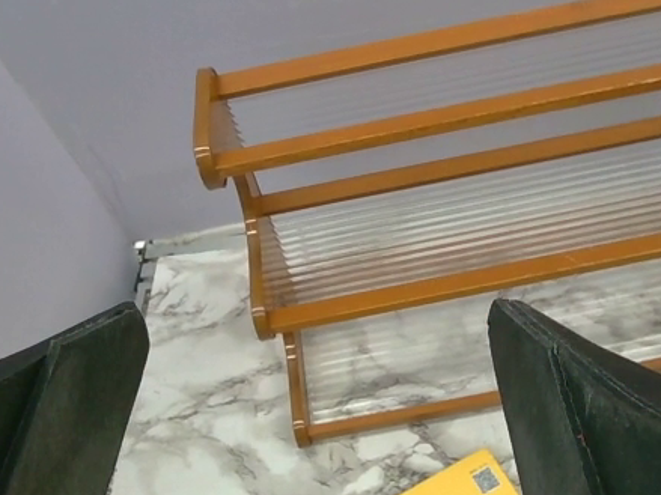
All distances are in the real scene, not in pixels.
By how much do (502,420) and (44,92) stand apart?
54.9 centimetres

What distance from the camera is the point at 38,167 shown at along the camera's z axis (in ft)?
1.954

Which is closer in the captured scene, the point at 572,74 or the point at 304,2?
the point at 572,74

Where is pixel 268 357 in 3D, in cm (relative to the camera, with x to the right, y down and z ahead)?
(-6.5, 11.6, 62.9)

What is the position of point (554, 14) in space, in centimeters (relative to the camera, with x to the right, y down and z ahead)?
(16.7, -17.3, 42.9)

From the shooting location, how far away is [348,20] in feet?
1.766

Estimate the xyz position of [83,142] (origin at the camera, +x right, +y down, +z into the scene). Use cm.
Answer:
(-26.9, -11.5, 64.6)

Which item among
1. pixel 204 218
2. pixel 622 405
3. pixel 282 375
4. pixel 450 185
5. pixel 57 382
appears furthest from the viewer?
pixel 204 218

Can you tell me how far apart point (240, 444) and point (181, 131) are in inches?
13.03

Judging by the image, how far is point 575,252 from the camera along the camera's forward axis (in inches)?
17.97

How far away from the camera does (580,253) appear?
0.455 meters

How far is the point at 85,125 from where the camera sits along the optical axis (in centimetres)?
62.8

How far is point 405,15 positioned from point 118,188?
387 millimetres

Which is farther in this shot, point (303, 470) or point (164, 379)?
point (164, 379)

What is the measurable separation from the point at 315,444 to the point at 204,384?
0.456ft

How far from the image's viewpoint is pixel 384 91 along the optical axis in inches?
17.71

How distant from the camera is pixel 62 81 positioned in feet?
1.918

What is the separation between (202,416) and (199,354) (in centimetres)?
7.2

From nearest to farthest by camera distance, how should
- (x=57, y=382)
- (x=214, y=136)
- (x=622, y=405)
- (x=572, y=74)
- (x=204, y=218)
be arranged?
(x=622, y=405), (x=57, y=382), (x=214, y=136), (x=572, y=74), (x=204, y=218)

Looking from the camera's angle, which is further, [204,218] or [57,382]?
[204,218]

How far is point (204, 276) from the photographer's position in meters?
0.712

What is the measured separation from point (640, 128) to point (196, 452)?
0.516 meters

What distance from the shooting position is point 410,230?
1.996 ft
